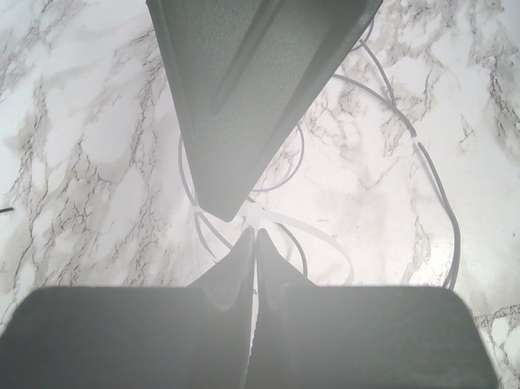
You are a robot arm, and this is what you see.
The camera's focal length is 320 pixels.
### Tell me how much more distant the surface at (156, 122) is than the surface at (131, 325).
about 9.3 in

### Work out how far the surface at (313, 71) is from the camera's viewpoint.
about 3.8 in

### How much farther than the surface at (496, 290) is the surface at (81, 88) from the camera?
about 2.9 in

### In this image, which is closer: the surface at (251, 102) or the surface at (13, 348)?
the surface at (13, 348)

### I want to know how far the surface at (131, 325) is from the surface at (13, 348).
about 0.4 in

